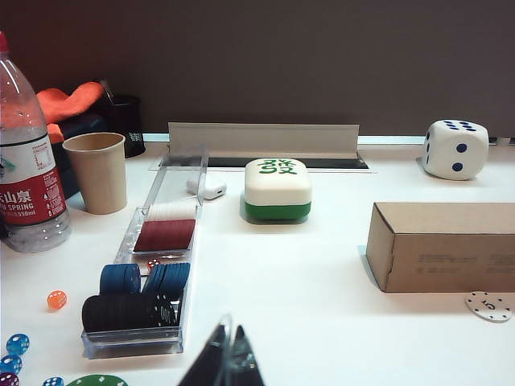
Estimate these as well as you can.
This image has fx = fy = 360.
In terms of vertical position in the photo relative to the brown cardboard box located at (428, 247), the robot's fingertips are further down.
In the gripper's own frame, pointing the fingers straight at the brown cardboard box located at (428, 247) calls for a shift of 6.2 in right and 5.0 in down.
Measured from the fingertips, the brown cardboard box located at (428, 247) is 11.4 in away.
